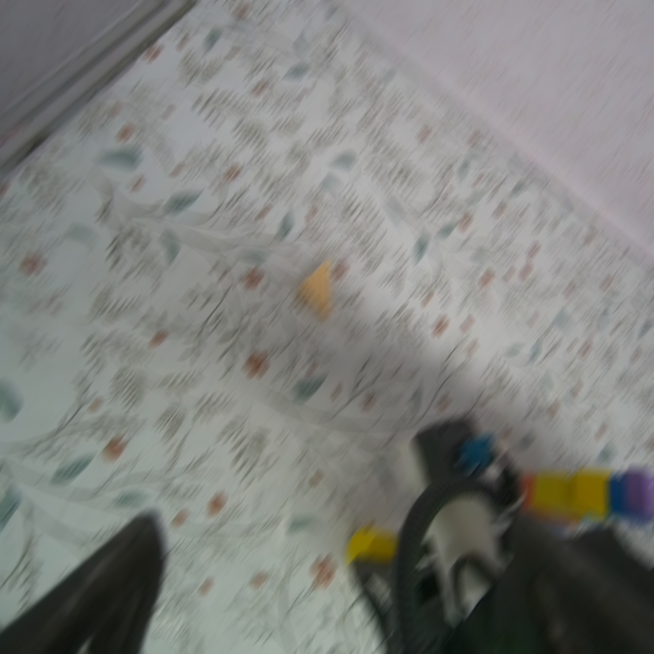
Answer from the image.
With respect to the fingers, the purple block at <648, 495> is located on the right.
